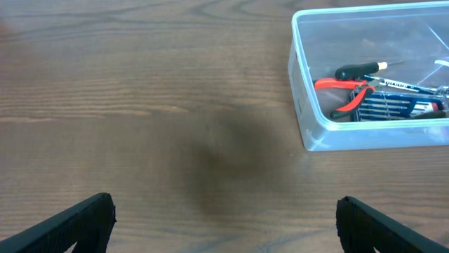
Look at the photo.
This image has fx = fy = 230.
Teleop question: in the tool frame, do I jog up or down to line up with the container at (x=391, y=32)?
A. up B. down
A

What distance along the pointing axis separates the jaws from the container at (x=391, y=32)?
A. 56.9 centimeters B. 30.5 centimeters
B

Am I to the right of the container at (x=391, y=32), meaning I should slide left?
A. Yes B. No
B

